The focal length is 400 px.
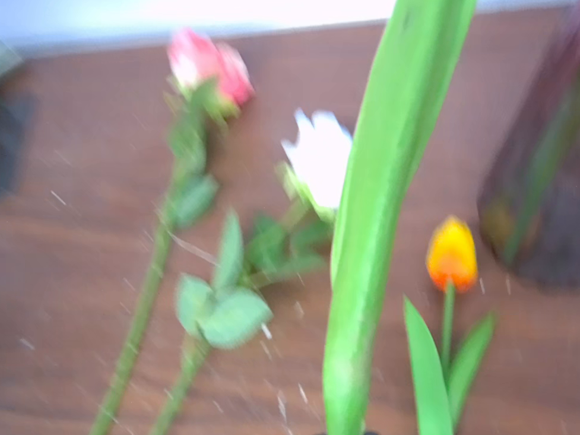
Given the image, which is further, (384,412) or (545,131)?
(384,412)

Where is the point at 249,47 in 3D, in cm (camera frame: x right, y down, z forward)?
(-4.7, -19.8, 51.5)

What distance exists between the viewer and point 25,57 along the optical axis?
625 millimetres

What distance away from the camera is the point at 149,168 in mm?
440

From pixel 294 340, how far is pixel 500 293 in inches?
6.04

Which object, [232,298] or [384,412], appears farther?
[232,298]

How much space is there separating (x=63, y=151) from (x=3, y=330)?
7.97 inches

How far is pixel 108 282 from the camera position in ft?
1.227

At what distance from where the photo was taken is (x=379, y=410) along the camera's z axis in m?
0.257

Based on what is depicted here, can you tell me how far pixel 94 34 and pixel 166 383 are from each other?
45.9 cm

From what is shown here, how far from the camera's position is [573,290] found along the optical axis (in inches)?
10.19

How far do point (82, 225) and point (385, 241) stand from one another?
40.6cm

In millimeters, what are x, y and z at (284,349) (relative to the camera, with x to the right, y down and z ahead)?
(-2, 93, 296)

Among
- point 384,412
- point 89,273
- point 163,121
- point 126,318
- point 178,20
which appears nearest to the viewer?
point 384,412

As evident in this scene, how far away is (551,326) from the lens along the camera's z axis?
0.254m

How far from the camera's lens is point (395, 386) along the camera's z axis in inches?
10.29

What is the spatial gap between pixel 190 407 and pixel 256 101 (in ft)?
0.985

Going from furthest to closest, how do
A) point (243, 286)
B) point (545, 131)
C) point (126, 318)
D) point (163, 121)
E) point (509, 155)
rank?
1. point (163, 121)
2. point (126, 318)
3. point (243, 286)
4. point (509, 155)
5. point (545, 131)

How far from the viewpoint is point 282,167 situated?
0.392 m

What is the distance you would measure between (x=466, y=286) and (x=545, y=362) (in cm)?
6.7

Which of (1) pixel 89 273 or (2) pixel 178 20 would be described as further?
(2) pixel 178 20

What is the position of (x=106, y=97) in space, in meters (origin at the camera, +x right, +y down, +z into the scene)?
(-0.226, -0.139, 0.531)

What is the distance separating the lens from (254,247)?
342 mm
